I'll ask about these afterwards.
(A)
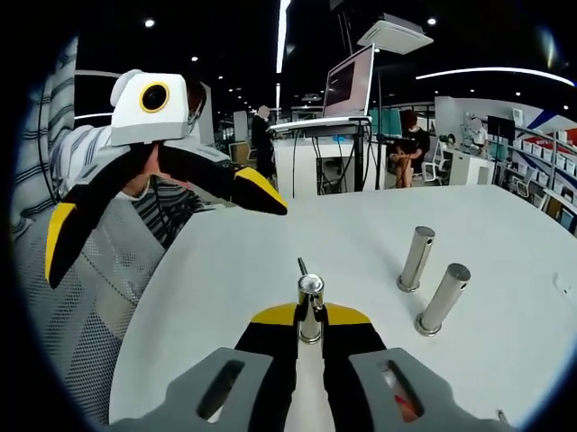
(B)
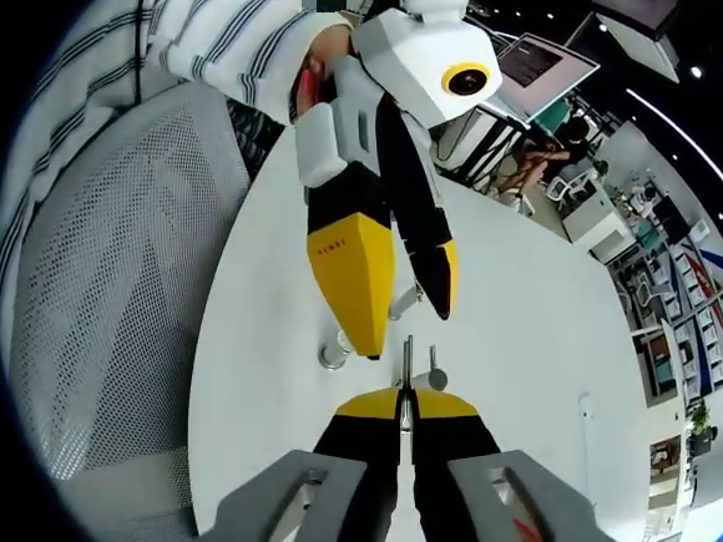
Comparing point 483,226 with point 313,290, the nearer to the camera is point 313,290.
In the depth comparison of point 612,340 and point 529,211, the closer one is point 612,340.
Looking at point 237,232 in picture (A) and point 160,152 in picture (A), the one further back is point 237,232 in picture (A).
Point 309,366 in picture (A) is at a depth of 10.6 cm.
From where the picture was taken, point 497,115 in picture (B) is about 40.9 cm away.
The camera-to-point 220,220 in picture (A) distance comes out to 33.3 cm.
